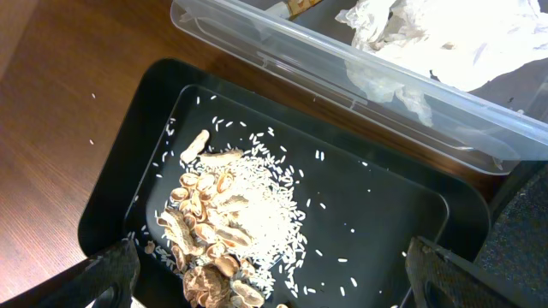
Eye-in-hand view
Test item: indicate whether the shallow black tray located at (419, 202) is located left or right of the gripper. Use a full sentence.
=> Relative to the gripper, the shallow black tray located at (419, 202) is on the right.
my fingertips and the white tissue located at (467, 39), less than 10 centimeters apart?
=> no
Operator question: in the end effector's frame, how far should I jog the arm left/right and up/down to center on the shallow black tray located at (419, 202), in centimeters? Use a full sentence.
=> The alignment correction needed for the shallow black tray located at (419, 202) in the gripper's frame is 10.4 centimeters right and 4.5 centimeters down.
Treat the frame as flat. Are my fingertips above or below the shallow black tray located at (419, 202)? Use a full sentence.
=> The fingertips appear below the shallow black tray located at (419, 202) in the frame.
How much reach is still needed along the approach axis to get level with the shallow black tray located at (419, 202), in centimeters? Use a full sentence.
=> For the fingertips to be even with the shallow black tray located at (419, 202), the arm must advance 9.2 centimeters.
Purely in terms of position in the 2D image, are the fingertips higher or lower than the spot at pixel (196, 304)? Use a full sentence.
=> The fingertips are higher in the 2D image.
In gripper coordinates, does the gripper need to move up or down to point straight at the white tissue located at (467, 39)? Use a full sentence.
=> To aim directly at the white tissue located at (467, 39), the end effector must shift, in its own frame, up.
